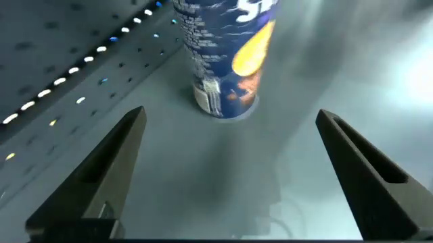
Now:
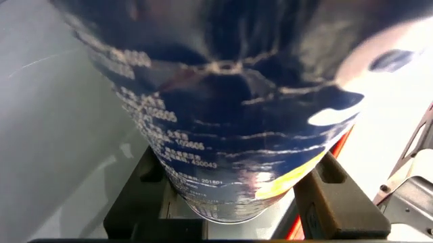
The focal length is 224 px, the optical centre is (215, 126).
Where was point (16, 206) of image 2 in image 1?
[228, 200]
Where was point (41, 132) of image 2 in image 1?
[233, 151]
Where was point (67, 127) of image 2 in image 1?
[249, 148]
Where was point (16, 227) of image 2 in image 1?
[232, 214]
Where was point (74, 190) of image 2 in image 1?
[264, 191]
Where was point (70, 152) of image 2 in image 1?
[255, 164]
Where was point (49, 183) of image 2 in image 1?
[246, 186]
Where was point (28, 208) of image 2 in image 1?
[236, 202]
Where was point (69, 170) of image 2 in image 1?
[257, 177]
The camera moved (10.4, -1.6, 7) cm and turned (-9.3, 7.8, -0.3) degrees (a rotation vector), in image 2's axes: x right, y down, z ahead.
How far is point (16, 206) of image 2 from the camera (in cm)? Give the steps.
Same point in image 1: (228, 200)
Lens distortion: small
Without the rotation = (228, 200) rotated by (9.3, -7.8, 0.3) degrees = (197, 161)
Parallax in x = 197 − 16 = 181 px
Pixels from centre = 197 − 215 = -18 px
Depth = (focal length × move right − pixels from centre × move ahead) / parallax = (224 × 10.4 − (-18) × 7) / 181 = (2329.6 − (-126)) / 181 = 2455.6 / 181 = 13.6 cm
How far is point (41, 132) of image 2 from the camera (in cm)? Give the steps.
Same point in image 1: (233, 151)
Lens distortion: small
Without the rotation = (233, 151) rotated by (9.3, -7.8, 0.3) degrees = (202, 114)
Parallax in x = 202 − 41 = 161 px
Pixels from centre = 202 − 215 = -13 px
Depth = (focal length × move right − pixels from centre × move ahead) / parallax = (224 × 10.4 − (-13) × 7) / 161 = (2329.6 − (-91)) / 161 = 2420.6 / 161 = 15.0 cm
